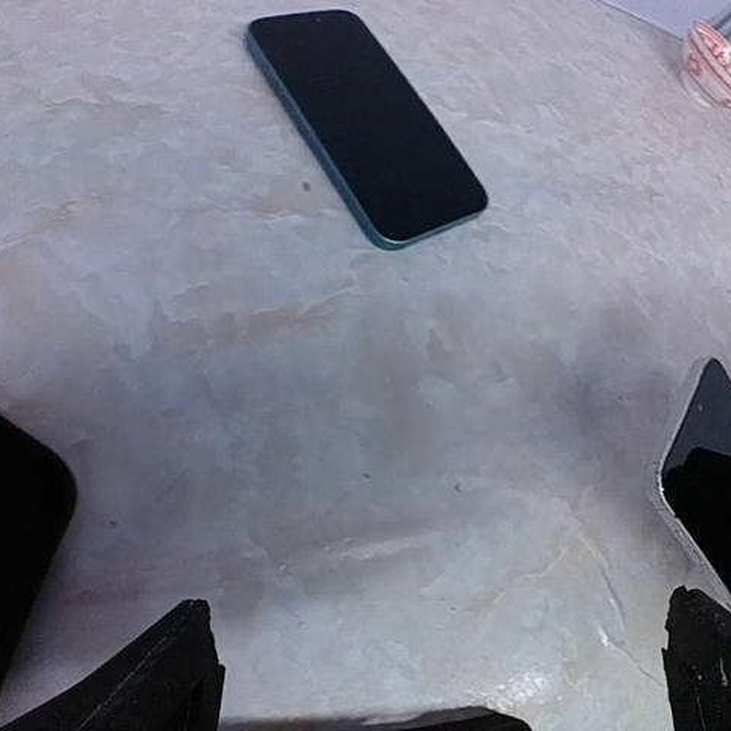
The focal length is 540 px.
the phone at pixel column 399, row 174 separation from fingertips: 197mm.
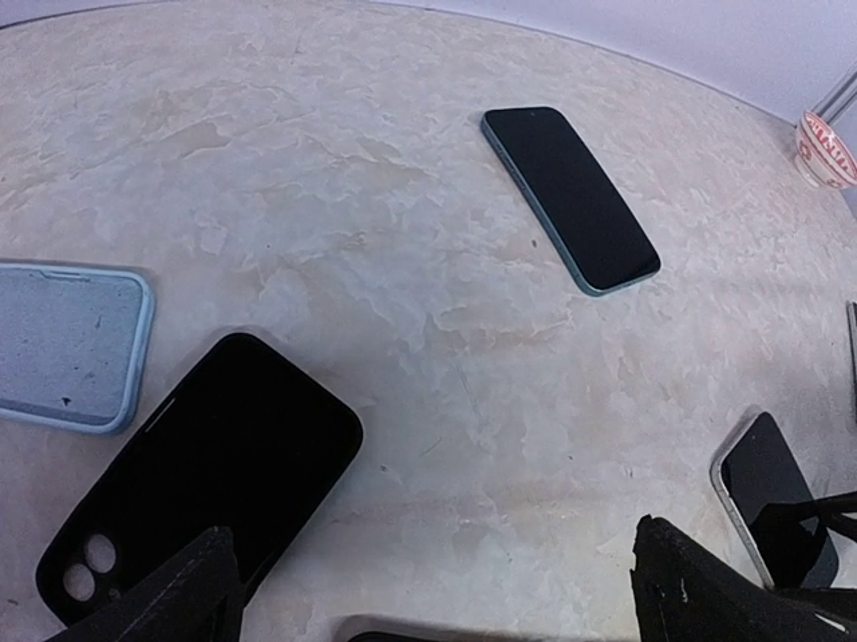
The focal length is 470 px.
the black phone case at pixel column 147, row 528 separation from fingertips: 131mm.
